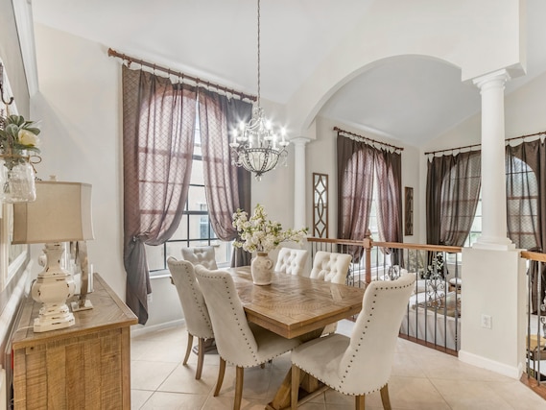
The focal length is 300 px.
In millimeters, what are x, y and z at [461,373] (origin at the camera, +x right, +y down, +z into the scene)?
(1668, 1487, 2590)

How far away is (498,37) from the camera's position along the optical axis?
2.58 m

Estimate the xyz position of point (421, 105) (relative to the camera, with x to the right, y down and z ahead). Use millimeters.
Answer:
(2831, -1895, 5583)

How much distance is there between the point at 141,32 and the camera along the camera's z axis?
3.30 m

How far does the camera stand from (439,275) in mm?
6006

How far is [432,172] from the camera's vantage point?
666 centimetres

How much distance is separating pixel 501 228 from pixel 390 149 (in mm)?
4028

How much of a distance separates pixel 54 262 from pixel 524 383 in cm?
347

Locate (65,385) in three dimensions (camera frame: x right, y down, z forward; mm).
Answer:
(-889, 776, 1324)

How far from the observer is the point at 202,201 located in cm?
411

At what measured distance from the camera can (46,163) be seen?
298 cm

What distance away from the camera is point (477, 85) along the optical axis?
279cm

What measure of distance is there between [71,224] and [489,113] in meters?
3.32

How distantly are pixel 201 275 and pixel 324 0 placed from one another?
3428mm

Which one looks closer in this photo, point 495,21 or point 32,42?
point 32,42

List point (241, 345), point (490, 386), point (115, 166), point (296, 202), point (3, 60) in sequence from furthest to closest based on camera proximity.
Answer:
point (296, 202) → point (115, 166) → point (490, 386) → point (241, 345) → point (3, 60)

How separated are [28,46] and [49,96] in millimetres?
1045

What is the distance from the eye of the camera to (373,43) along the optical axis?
363cm

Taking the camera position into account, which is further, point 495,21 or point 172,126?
point 172,126

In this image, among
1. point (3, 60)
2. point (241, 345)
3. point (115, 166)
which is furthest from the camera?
point (115, 166)

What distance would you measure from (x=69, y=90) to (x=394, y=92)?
4718mm

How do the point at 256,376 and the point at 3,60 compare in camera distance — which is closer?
the point at 3,60

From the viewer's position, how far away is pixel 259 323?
192 centimetres
